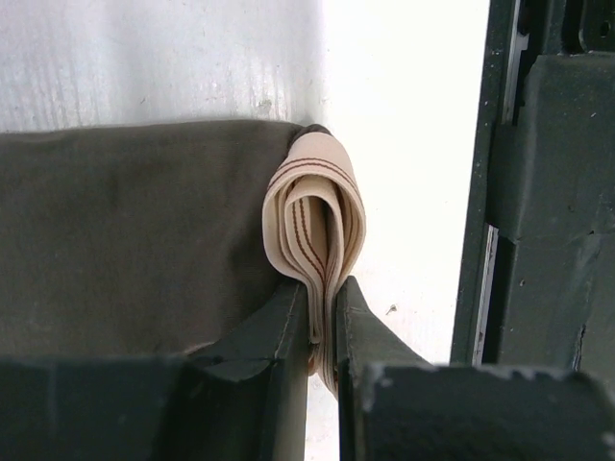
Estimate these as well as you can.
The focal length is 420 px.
- Any idea how far point (438,307) is from point (333,218) (cm)?
- 10.7 cm
- Any idea how far point (93,86) is from point (526,158) (cm)?
- 18.1 cm
- Any idea how far point (521,180) is from point (590,71) (cm)?
- 6.0 cm
- Compute the depth difference, point (521,180) minus point (93,86). Give it in cm.
- 6.9 cm
- Give the range difference of point (590,71) relative to point (333,218). Give it in cm.
- 7.0 cm
- What's the additional depth of point (526,158) compared with point (197,337) (cm)?
- 4.4 cm
